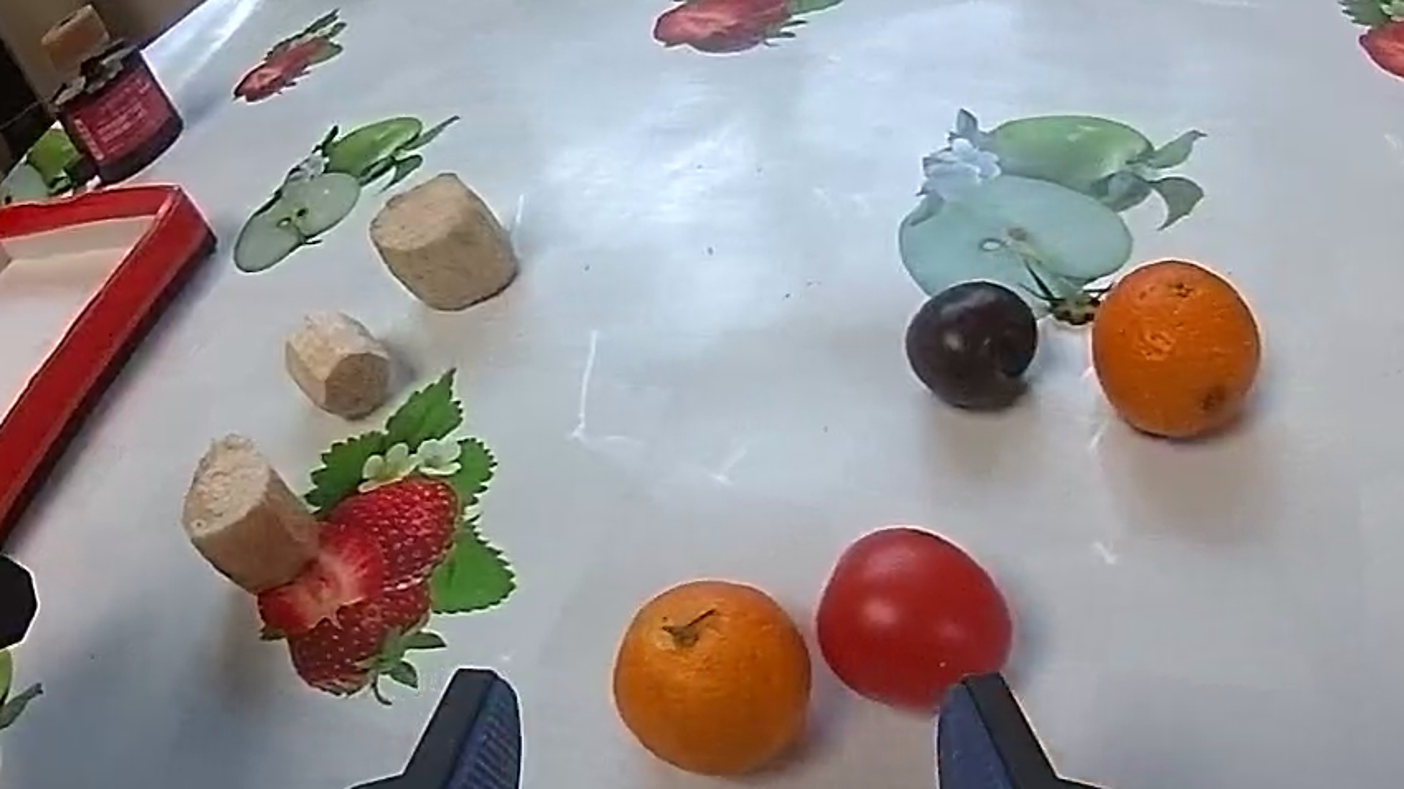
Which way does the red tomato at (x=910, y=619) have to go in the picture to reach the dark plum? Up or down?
up
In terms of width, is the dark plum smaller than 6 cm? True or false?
true
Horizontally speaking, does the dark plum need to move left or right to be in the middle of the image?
left
